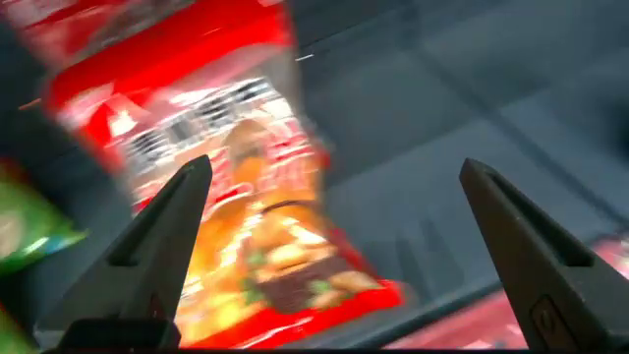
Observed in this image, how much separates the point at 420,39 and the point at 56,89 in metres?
0.379

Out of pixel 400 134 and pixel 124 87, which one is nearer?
pixel 124 87

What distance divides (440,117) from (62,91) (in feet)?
1.079

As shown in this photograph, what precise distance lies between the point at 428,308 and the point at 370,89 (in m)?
0.246

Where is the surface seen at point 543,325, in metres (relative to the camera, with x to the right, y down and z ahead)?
(0.057, 0.036, 0.081)

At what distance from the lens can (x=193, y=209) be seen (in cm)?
10.6

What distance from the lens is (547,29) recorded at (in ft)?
1.194

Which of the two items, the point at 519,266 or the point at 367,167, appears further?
the point at 367,167

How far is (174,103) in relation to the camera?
0.227 metres

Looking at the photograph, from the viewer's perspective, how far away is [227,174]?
0.725 ft

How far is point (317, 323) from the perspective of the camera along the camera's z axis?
0.736ft

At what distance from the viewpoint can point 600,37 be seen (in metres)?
0.335

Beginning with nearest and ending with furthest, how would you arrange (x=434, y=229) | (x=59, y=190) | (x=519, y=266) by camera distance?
(x=519, y=266) → (x=434, y=229) → (x=59, y=190)

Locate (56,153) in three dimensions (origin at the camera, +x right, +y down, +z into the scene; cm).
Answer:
(-28.9, -3.2, 36.0)

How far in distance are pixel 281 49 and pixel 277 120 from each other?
0.060 metres

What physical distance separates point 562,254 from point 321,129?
0.290 m

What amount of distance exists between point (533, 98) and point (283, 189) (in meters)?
0.263

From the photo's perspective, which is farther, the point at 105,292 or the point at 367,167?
the point at 367,167

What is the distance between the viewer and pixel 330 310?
0.222m

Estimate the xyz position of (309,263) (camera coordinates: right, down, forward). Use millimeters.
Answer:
(-4, 51, 207)

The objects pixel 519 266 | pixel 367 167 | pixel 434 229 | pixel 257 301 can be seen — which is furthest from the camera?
pixel 367 167

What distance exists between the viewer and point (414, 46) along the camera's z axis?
401 millimetres

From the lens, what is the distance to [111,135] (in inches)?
9.22
